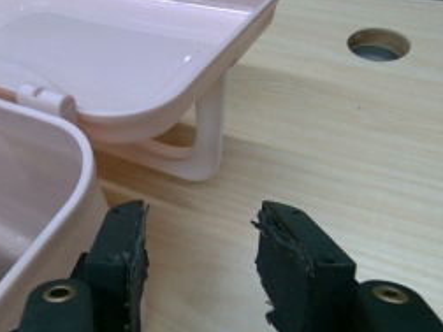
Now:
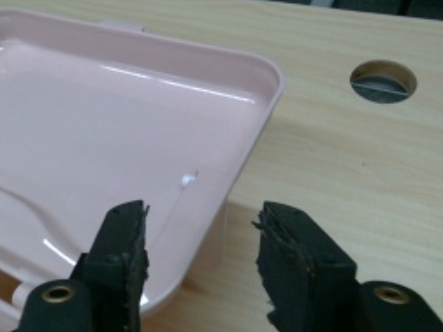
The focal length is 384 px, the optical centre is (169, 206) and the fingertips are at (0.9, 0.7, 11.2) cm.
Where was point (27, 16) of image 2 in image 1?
out of view
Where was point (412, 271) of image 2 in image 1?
[406, 195]
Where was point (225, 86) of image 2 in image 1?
[223, 3]
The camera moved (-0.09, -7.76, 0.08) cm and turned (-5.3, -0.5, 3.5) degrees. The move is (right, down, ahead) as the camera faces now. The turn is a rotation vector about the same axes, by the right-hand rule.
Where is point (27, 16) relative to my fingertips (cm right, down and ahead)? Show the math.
Same point in image 1: out of view, so can't triangulate
Estimated depth: about 25.4 cm
Right of the camera: about -9.5 cm
Down from the camera: about -12.7 cm
From the fingertips = (right, down, depth) - fingertips = (-9.5, -12.7, 25.4) - (0.9, 0.7, 11.2) = (-10.4, -13.4, 14.2) cm
Between the fingers? no
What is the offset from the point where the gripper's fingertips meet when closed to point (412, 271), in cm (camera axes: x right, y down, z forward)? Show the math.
Same point in image 1: (406, 195)
Lens distortion: small
Corrected for the turn = (406, 195) rotated by (5.3, 0.5, -3.5) degrees = (411, 144)
Disparity in y = 144 - 271 = -127 px
Pixels from centre = 144 - 206 = -62 px
Depth = (focal length * move down - pixels from centre * move ahead) / disparity = (384 * (-7.76) - (-62) * 0.08) / (-127) = (-2979.84 - (-4.96)) / (-127) = -2974.88 / (-127) = 23.4 cm
Right of the camera = (x - centre x) * depth / focal length = (412 - 169) * 23.4 / 384 = 14.8 cm
Down from the camera = (y - centre y) * depth / focal length = (271 - 206) * 23.4 / 384 = 4.0 cm
From the fingertips = (right, down, depth) - fingertips = (14.8, 4.0, 23.4) - (0.9, 0.7, 11.2) = (13.9, 3.3, 12.2) cm
Between the fingers? no
